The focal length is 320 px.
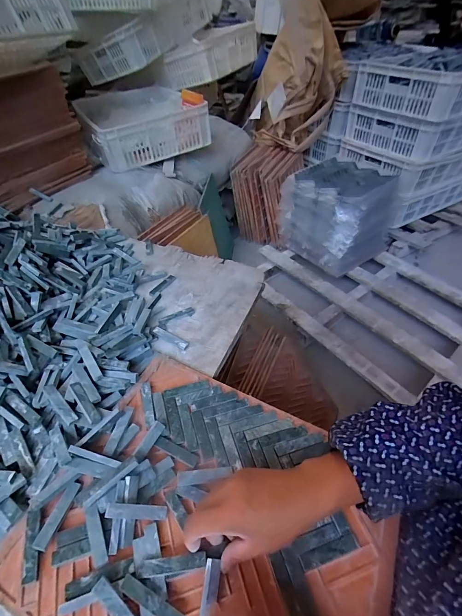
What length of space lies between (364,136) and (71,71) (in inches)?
51.11

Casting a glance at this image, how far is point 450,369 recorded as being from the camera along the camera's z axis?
917mm

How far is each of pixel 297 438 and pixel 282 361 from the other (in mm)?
368

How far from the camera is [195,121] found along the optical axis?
45.60 inches

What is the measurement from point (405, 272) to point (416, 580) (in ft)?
3.819

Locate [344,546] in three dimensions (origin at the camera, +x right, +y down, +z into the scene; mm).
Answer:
(116, 245, 325)

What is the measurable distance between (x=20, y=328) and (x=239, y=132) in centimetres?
156.3

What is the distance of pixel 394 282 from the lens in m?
1.230

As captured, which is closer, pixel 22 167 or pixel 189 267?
pixel 189 267

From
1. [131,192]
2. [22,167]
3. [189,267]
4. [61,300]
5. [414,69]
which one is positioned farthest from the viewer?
[414,69]

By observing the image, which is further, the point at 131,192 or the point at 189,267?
the point at 131,192

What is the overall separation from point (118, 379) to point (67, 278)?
0.850ft

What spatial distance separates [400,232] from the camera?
148.2 centimetres

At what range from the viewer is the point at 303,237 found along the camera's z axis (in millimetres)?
1225

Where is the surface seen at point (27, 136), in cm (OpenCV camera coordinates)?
(-53.0, -44.5, 84.8)

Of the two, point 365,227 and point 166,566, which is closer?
point 166,566

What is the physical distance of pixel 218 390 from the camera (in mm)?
441

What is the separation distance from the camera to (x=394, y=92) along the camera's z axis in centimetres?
127.1

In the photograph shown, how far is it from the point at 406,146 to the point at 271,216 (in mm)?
598

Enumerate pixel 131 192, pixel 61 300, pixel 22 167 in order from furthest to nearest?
pixel 131 192
pixel 22 167
pixel 61 300

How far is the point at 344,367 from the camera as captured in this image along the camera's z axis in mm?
923

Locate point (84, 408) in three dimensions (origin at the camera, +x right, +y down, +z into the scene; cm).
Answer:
(-18.3, 12.6, 39.8)

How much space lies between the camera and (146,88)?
136.2 cm
